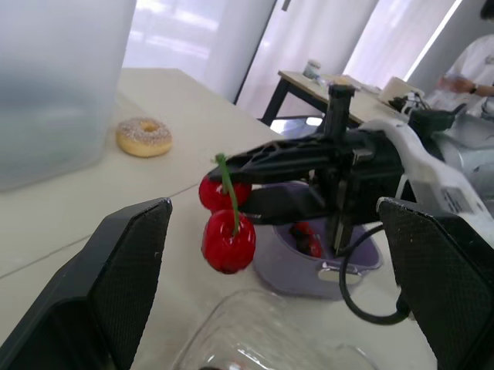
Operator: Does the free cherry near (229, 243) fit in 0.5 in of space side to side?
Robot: No.
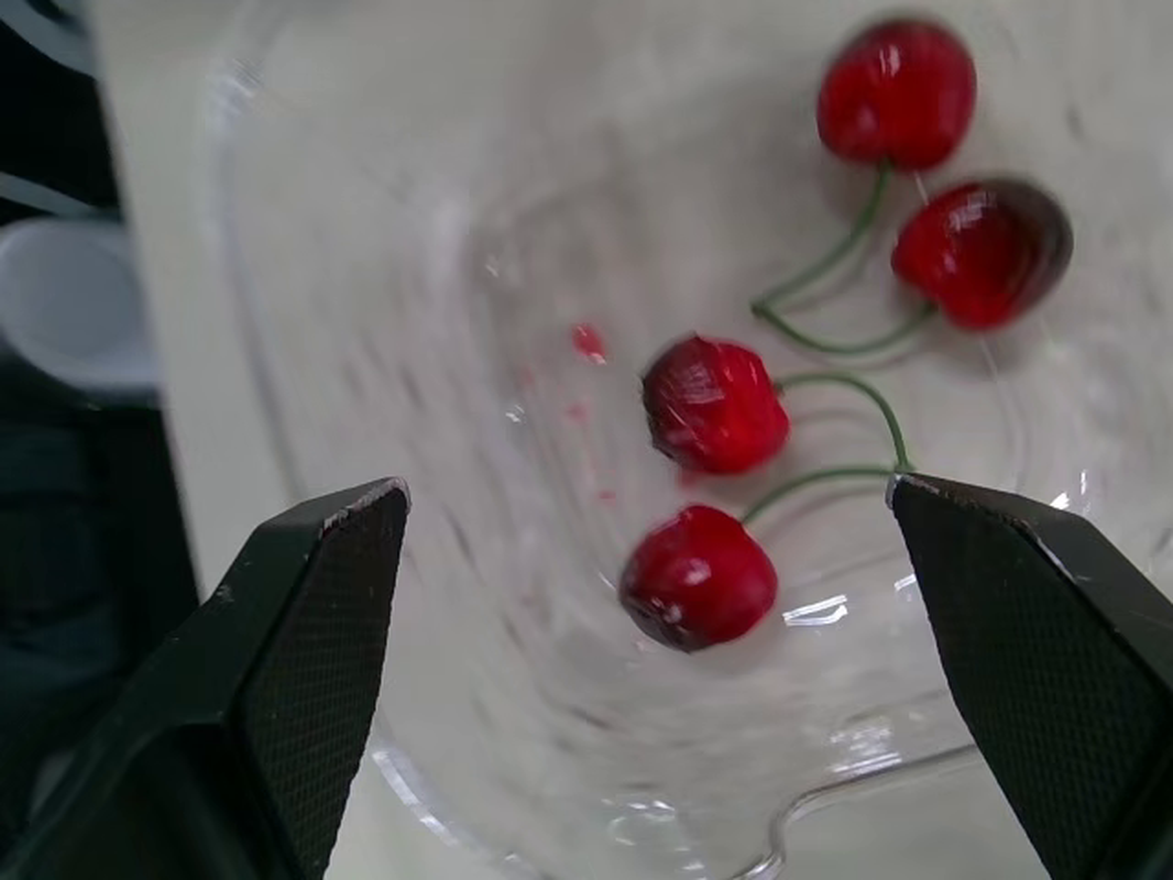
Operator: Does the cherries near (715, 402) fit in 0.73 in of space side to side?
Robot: No.
